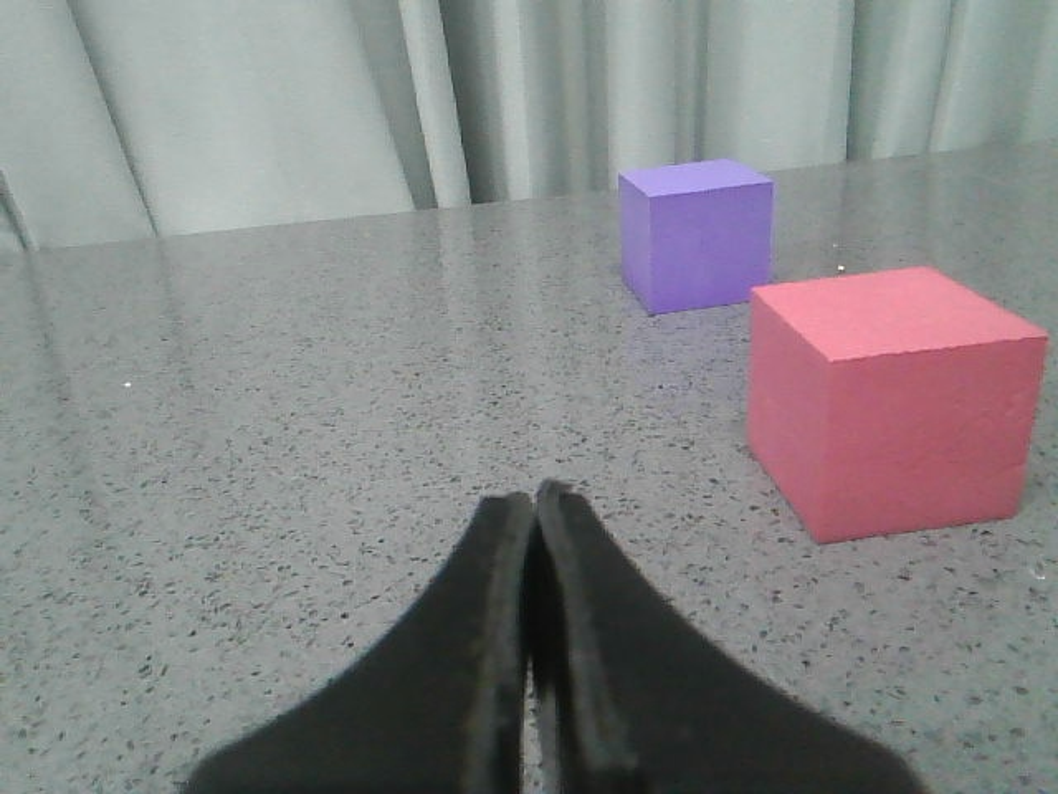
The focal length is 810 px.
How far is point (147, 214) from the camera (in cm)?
62.0
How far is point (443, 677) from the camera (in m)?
0.07
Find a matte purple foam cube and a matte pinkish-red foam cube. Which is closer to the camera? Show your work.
Matte purple foam cube: pixel (696, 219), depth ≈ 38.3 cm
Matte pinkish-red foam cube: pixel (895, 381), depth ≈ 21.5 cm
Comparison: 21.5 < 38.3
Answer: matte pinkish-red foam cube
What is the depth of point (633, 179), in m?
0.41
